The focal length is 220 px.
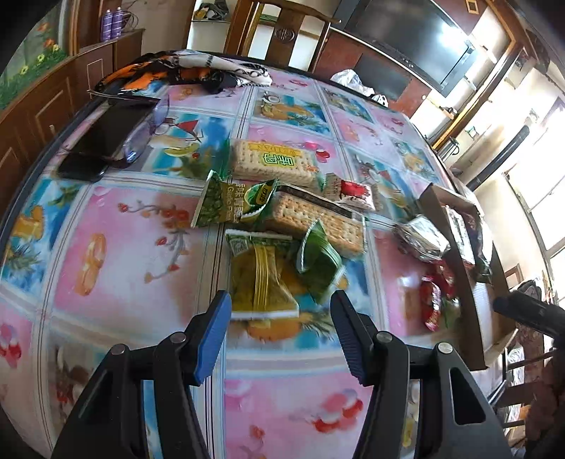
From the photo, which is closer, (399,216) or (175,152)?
(175,152)

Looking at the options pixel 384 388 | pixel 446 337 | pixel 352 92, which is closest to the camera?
pixel 384 388

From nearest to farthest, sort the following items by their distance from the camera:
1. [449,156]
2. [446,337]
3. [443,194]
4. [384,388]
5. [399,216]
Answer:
[384,388]
[446,337]
[399,216]
[443,194]
[449,156]

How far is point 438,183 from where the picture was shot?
0.394 metres

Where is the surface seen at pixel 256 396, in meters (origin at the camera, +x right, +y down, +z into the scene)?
(-0.017, 0.111, 0.122)

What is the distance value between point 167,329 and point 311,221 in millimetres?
146

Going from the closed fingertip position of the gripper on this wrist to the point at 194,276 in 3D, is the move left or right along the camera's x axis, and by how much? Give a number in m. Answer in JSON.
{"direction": "left", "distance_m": 0.065}

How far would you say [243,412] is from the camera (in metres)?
0.112

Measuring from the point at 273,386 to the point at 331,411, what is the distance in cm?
5.5

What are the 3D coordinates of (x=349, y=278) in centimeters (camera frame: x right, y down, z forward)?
(6.4, 3.8, 19.4)

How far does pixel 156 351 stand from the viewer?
0.205ft

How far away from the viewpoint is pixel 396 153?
0.384 m

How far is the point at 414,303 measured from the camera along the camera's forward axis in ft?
0.671

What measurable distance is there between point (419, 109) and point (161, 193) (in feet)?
7.600

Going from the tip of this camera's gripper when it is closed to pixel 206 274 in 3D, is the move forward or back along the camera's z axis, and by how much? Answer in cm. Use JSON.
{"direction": "forward", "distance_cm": 2.6}

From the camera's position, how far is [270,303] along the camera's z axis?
0.147 meters

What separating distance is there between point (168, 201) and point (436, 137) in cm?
264.7

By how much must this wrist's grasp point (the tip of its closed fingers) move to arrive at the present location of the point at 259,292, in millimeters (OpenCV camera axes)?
(-15, 3, 15)

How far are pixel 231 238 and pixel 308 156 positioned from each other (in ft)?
0.442

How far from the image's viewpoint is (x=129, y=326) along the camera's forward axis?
0.117m

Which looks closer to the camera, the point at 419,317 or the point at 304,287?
the point at 304,287

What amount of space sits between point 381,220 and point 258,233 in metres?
0.164

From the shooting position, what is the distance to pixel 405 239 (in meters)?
0.225

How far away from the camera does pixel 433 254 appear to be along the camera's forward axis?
21.5 cm

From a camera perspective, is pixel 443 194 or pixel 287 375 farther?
pixel 443 194

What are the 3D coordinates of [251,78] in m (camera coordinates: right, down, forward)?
(-0.056, -0.293, 0.318)

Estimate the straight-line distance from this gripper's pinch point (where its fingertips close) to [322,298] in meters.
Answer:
0.055
